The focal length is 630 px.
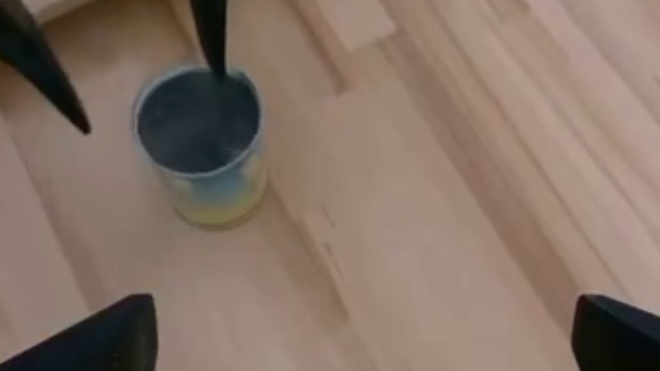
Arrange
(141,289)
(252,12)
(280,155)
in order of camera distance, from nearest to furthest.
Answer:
(141,289) → (280,155) → (252,12)

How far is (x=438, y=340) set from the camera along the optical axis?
39.0 cm

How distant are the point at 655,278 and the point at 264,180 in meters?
0.258

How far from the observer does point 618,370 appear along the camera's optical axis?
94 millimetres

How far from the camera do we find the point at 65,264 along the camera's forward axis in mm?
393

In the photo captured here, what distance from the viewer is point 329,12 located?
468mm

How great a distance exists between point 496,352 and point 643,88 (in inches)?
8.68

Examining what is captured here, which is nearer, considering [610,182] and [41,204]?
[41,204]

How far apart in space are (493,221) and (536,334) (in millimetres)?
76

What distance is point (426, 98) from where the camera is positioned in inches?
17.62

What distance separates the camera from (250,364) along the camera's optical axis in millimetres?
379

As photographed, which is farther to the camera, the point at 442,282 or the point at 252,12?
the point at 252,12

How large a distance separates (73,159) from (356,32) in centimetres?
21.5

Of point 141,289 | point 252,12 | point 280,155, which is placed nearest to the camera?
point 141,289

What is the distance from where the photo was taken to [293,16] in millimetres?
465

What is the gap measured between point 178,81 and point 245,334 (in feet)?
0.511

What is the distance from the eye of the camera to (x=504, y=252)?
41.2cm

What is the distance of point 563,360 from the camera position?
0.390m

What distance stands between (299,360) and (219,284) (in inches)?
2.69

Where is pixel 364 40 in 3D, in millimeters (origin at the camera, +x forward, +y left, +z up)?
(462, -24, 104)

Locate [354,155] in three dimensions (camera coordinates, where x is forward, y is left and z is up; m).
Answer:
(0.430, -0.016, 0.020)

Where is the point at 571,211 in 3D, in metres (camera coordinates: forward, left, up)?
(0.424, -0.159, -0.018)
